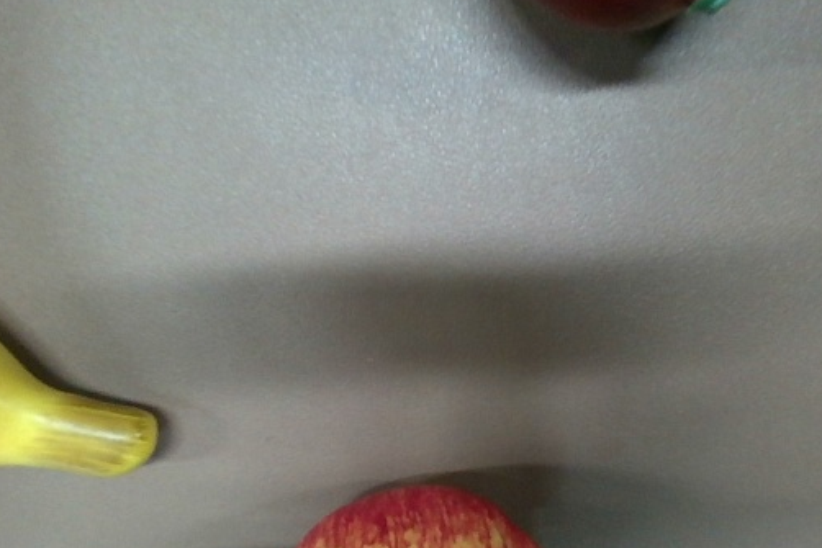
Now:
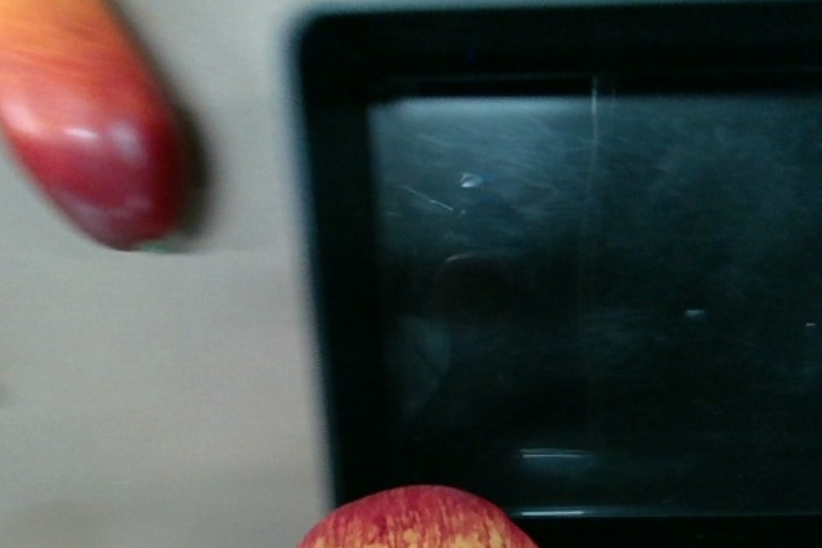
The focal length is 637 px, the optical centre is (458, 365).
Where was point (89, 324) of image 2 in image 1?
[386, 264]
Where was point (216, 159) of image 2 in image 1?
out of view
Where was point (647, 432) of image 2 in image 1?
out of view
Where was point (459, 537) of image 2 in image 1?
moved
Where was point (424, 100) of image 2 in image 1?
out of view
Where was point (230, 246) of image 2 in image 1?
[738, 55]
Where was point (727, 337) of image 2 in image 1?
out of view
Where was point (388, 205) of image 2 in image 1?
out of view
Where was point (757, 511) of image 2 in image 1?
out of view
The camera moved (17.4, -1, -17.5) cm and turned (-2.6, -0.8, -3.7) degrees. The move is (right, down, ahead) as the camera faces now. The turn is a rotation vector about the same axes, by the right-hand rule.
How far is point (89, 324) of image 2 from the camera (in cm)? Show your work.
Same point in image 1: (386, 264)
Lens distortion: small
Without the rotation = (386, 264) rotated by (2.6, 0.8, 3.7) degrees = (402, 230)
Disparity in x = 402 - 89 = 313 px
Pixels from centre = 402 - 458 = -56 px
Depth = (focal length × move right - pixels from centre × move ahead) / disparity = (637 × 17.4 - (-56) × (-17.5)) / 313 = (11083.8 - 980) / 313 = 10103.8 / 313 = 32.3 cm
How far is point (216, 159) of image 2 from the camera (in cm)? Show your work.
Same point in image 1: out of view, so can't triangulate
Depth by eye ≈ 29.0 cm
